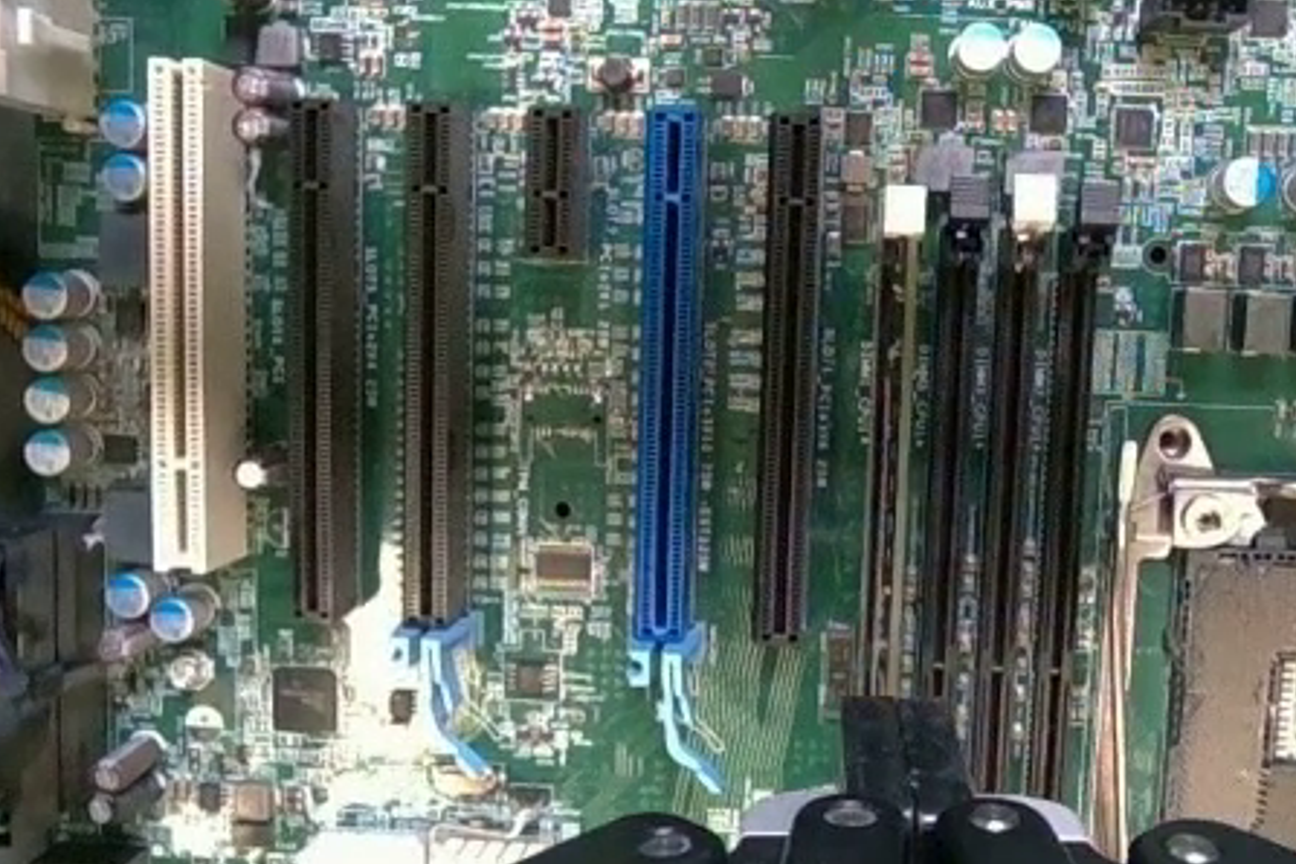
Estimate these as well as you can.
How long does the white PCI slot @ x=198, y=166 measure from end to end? 0.083 m
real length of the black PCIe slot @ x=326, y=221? 0.086 m
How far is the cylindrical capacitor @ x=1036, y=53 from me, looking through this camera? 0.185 m
